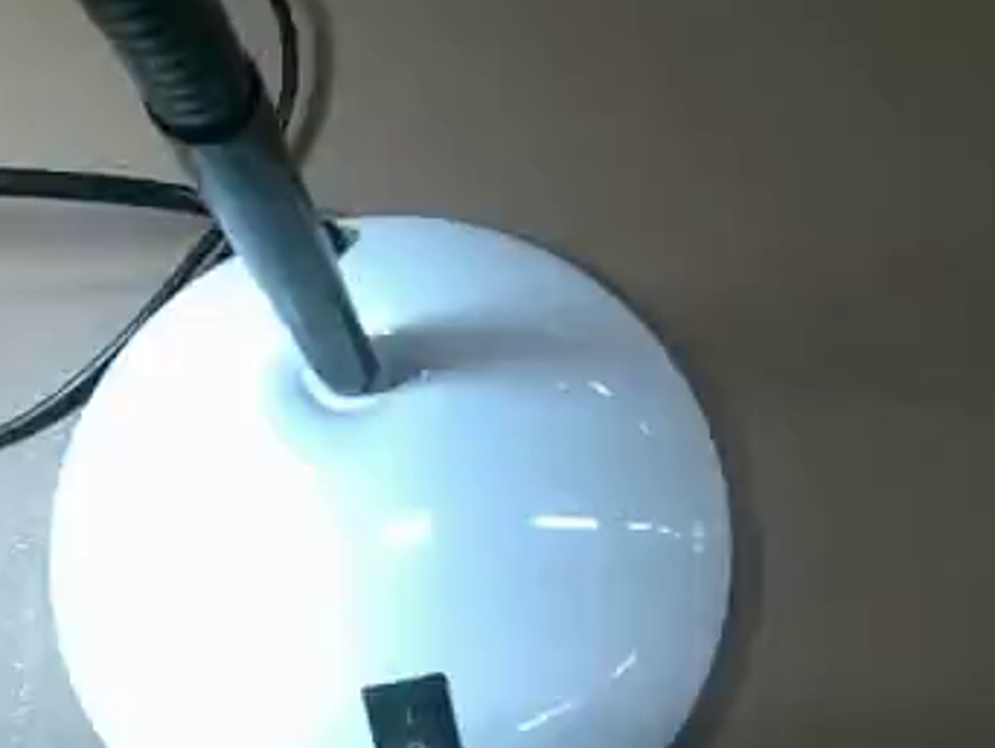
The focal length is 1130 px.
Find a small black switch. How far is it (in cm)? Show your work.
Location: (411, 731)
Opposite edges: (372, 741), (454, 721)
Apparent size = √((454 - 372)² + (741 - 721)²) = 84 px
Actual size ≈ 1.6 cm
Depth = focal length × actual size / apparent size = 1130 × 1.6 / 84 = 21.5 cm
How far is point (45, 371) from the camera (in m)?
0.24
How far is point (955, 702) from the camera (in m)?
0.24
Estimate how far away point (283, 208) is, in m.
0.13
